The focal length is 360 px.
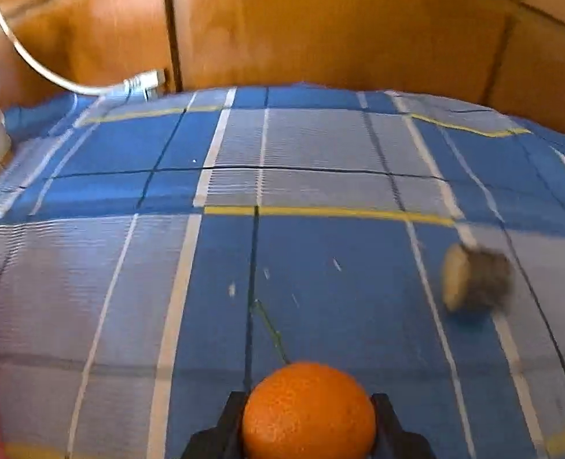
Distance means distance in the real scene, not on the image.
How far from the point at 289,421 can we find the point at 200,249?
0.130m

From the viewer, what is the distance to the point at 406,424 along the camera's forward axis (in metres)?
0.124

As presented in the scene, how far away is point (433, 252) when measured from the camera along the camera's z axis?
7.82 inches

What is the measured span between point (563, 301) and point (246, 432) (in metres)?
0.211

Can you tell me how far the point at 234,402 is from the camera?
0.313 ft

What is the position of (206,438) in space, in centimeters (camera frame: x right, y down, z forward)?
(-2.1, 5.3, 7.9)

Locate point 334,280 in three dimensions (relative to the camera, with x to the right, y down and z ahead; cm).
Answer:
(2.7, 2.6, 18.1)

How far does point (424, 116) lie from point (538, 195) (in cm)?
13.8

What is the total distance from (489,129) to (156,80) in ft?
1.196

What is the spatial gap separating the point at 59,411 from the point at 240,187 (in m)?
0.171

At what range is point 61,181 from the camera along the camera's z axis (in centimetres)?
24.6

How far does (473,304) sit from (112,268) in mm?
190

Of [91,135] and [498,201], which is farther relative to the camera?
[91,135]

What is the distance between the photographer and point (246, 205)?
0.732ft

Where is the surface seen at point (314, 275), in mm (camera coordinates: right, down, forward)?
(17, 24, 183)

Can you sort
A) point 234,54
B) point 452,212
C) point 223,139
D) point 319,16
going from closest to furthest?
point 452,212 → point 223,139 → point 319,16 → point 234,54

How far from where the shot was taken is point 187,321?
16.0cm

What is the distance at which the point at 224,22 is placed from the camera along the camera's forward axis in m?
0.347

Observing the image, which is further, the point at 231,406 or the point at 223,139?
the point at 223,139

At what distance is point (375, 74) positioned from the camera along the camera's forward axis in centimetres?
39.1

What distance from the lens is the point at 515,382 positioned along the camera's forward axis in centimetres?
13.5

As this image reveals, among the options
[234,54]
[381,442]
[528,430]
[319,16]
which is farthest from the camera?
[234,54]

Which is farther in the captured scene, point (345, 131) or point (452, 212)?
point (345, 131)
